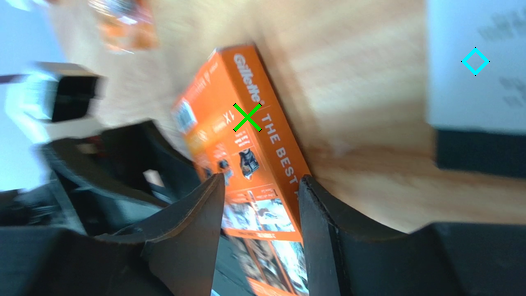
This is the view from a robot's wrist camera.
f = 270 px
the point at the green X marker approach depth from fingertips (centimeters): 2.3
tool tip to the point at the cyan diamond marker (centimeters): 10.8
